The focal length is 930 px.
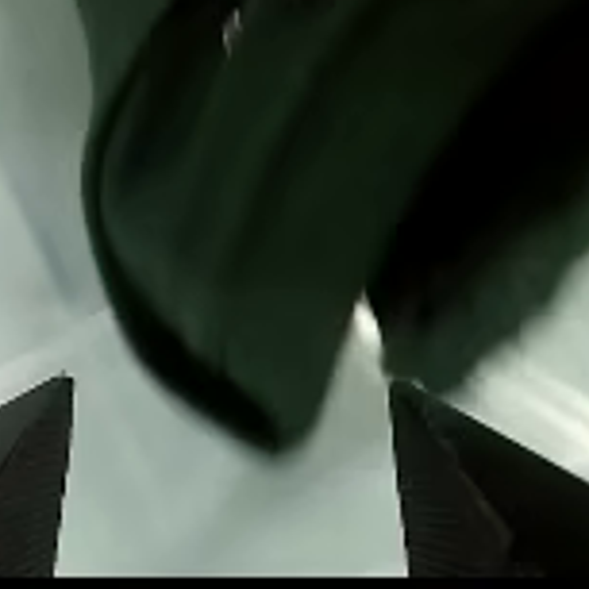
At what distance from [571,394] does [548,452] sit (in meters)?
0.020

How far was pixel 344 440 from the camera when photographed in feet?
0.845

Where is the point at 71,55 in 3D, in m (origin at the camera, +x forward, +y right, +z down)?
(0.195, -0.048, -0.051)

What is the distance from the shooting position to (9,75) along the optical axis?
19.1 centimetres

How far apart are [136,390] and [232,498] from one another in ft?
0.144

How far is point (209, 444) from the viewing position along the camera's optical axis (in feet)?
0.786

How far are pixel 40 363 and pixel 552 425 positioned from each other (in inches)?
6.29

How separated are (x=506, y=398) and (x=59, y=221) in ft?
0.474

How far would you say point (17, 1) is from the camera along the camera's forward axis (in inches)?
7.38

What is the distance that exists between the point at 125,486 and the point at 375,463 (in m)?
0.073

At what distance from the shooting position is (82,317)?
0.214 m

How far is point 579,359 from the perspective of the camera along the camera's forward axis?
0.940ft

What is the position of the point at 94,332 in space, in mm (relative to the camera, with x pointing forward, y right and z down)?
(216, -47, 9)

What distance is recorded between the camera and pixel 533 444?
288mm

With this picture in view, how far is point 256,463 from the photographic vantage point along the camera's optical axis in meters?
0.248

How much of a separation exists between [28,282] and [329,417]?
3.59 inches

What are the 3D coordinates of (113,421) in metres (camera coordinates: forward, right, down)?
(0.225, -0.044, 0.031)

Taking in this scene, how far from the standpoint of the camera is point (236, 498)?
0.248 metres

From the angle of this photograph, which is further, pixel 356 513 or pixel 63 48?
pixel 356 513
